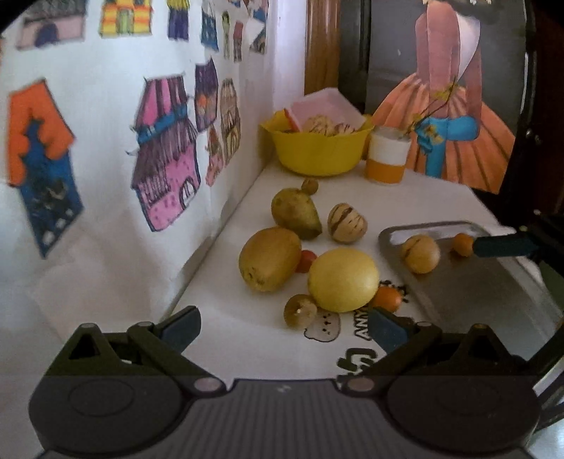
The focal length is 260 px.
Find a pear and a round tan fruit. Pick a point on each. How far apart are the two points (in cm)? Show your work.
Pear: pixel (294, 212), depth ~ 29.5 cm
Round tan fruit: pixel (343, 278), depth ~ 19.9 cm
Gap in the image plane ~ 7.1 cm
Depth gap = 29.5 - 19.9 = 9.6 cm
Straight-line distance = sqrt(gap in the image plane**2 + depth gap**2) = sqrt(7.1**2 + 9.6**2) = 11.9 cm
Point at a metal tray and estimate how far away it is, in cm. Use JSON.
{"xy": [465, 292], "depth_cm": 24.0}
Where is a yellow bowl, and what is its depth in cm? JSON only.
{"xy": [308, 153], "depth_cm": 42.0}
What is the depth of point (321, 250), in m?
0.30
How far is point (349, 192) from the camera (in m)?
0.43
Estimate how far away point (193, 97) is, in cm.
17.6
